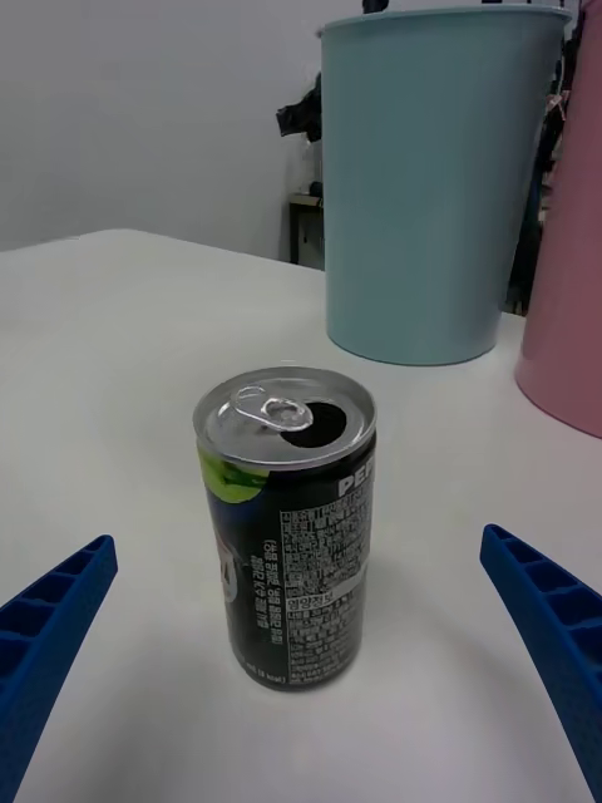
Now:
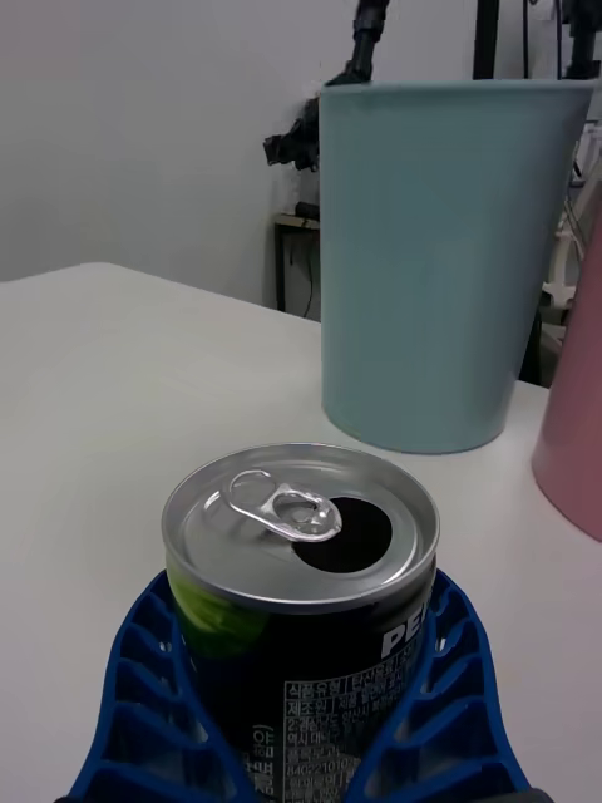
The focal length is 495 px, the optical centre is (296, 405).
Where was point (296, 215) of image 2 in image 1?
[310, 194]
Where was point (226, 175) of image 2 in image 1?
[241, 153]
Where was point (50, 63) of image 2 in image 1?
[73, 42]
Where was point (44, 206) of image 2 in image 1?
[67, 182]
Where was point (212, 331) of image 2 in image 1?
[228, 279]
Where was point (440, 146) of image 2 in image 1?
[426, 70]
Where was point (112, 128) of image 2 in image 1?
[131, 106]
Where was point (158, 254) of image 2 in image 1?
[176, 230]
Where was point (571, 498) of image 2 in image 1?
[545, 392]
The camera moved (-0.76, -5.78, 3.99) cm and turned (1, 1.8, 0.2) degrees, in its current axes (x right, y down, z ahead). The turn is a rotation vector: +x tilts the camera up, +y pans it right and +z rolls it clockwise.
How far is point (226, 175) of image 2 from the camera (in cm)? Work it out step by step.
Match in image 1: (241, 153)
Lens distortion: small
Corrected for the turn = (241, 153) rotated by (-1, -1.8, -0.2) degrees = (225, 163)
Disparity in y = 163 - 175 = -12 px
Pixels from centre = 163 - 405 = -242 px
Depth = (focal length * move down - pixels from centre * move ahead) / disparity = (495 * (-5.78) - (-242) * 3.99) / (-12) = (-2861.1 - (-965.58)) / (-12) = -1895.52 / (-12) = 158.0 cm
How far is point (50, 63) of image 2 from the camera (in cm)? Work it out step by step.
Match in image 1: (73, 42)
Lens distortion: too large to triangulate
Estimated depth: about 111.6 cm
